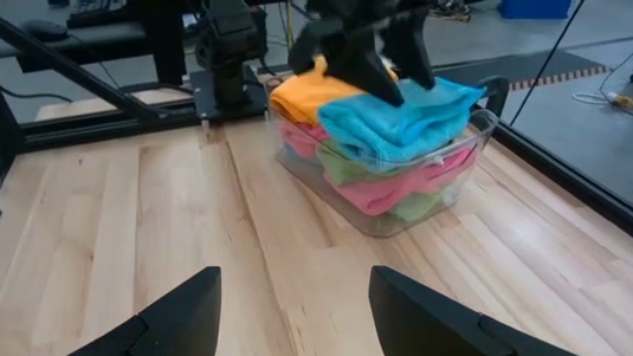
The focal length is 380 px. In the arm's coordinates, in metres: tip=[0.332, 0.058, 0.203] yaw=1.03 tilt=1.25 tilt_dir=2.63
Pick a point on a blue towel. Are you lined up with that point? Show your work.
Blue towel: at (401, 109)
Spot straight below the gripper: below the image
Offset right in the image ≈ 0.126 m
Offset up in the image ≈ 0.318 m
Image right, in the arm's axes = (cos(yaw), sin(yaw)) = (cos(1.03), sin(1.03)) = (0.515, 0.857)
Image up, in the arm's axes = (-sin(yaw), cos(yaw)) = (-0.857, 0.515)
Move = offset right · image right + offset up · image up = 0.126 · (0.515, 0.857) + 0.318 · (-0.857, 0.515) = (-0.208, 0.272) m
New position = tip + move = (0.332, 0.058) + (-0.208, 0.272) = (0.124, 0.330) m
Length of the move = √((-0.208)² + 0.272²) = 0.342 m
Lined up (within 0.02 m)? 0.342 ≥ 0.02, so no
